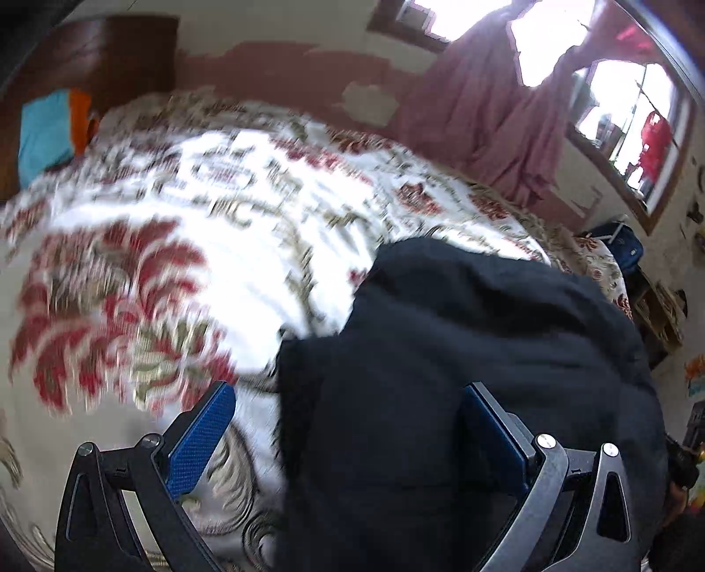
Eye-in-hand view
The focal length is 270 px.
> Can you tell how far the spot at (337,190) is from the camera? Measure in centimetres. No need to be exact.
Roughly 34 cm.
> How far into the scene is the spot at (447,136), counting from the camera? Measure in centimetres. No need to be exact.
Roughly 80 cm.
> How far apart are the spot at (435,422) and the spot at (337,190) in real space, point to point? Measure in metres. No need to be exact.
Roughly 0.32 m.
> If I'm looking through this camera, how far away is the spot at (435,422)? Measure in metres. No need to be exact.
Roughly 0.10 m.
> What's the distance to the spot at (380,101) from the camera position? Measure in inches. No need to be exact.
Roughly 32 in.
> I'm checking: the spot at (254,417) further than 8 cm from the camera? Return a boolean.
True
